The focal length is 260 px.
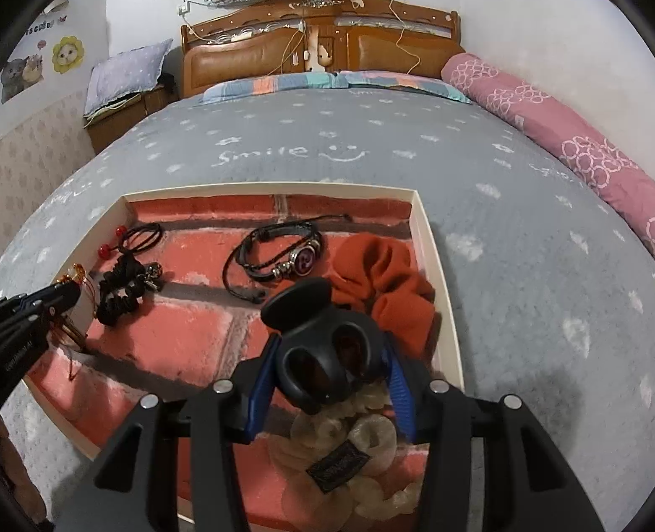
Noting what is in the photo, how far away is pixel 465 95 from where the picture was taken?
3.150 ft

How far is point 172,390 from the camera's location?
123 millimetres

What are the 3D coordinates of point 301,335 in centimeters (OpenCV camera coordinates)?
(-1.0, 2.6, 9.6)

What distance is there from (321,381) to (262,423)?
0.029m

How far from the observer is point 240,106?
2.416ft

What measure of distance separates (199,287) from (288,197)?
0.361 feet

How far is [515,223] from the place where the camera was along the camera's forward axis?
0.776 ft

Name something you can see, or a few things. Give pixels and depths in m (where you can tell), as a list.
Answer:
- beige scrunchie [371, 456]: 0.091 m
- black leather bracelet [283, 255]
- pink bolster [581, 136]
- orange scrunchie [383, 280]: 0.133 m

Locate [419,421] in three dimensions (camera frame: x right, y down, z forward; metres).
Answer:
(0.026, 0.044, 0.060)

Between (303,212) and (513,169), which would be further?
(513,169)

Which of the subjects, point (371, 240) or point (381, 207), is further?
point (381, 207)

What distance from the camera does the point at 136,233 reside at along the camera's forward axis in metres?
0.230

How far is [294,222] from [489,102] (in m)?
1.142

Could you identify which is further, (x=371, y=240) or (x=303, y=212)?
(x=303, y=212)

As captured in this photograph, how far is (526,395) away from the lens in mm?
113

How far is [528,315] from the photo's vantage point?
0.507ft

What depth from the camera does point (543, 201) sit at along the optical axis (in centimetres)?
28.0

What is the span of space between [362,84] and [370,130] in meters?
0.742
